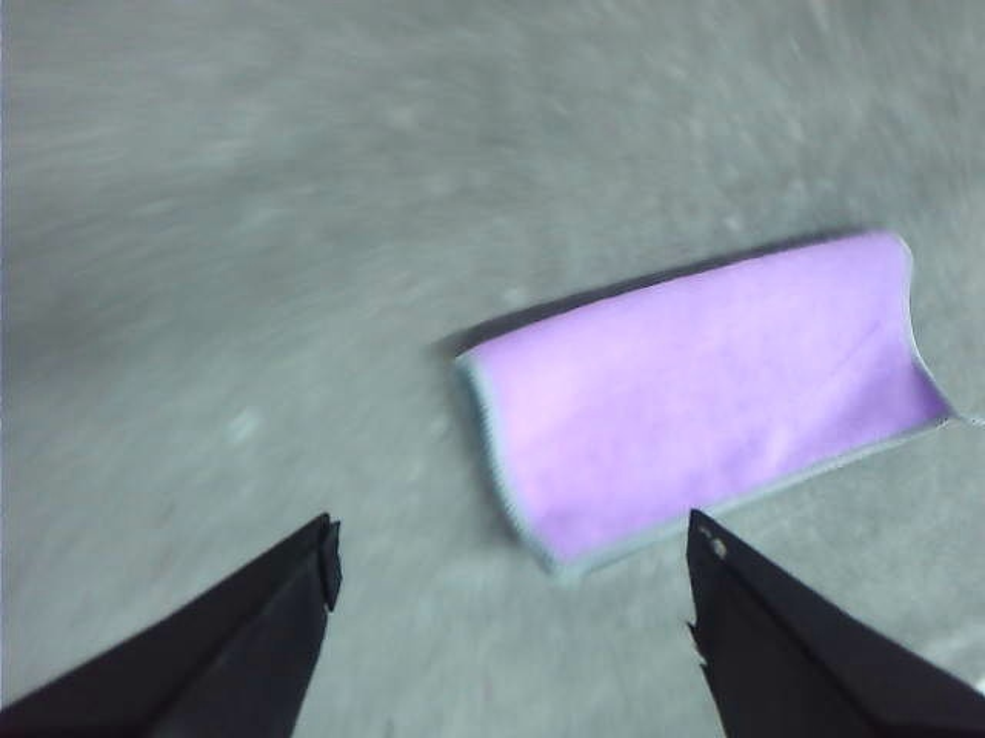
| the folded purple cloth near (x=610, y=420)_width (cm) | 11 |
